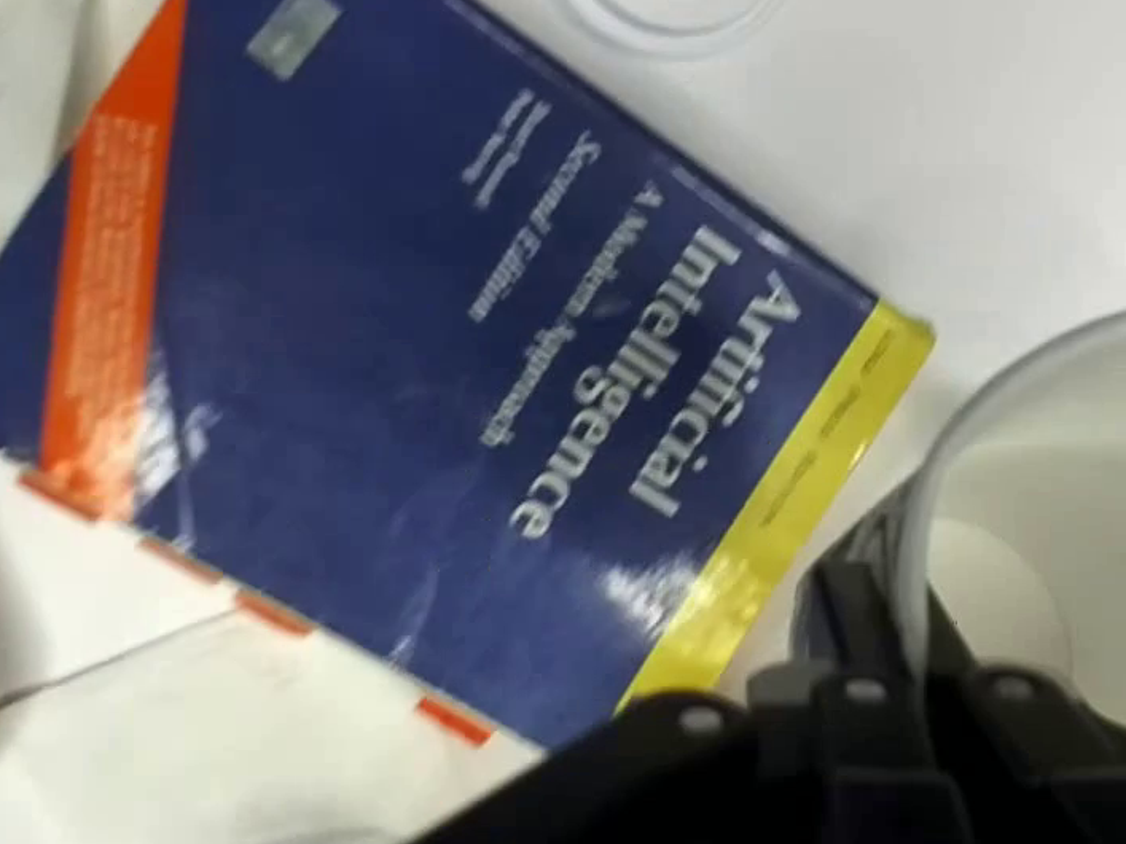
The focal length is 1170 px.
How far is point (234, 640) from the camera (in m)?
0.385
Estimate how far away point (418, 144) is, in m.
0.324
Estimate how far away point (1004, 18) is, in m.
0.412
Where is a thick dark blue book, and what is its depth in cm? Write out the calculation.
Pixel: (392, 338)
Endpoints: (85, 130), (776, 584)
Apparent size = √((776 - 85)² + (584 - 130)²) = 827 px
Actual size ≈ 23.0 cm
Depth = focal length × actual size / apparent size = 1170 × 23.0 / 827 = 32.5 cm
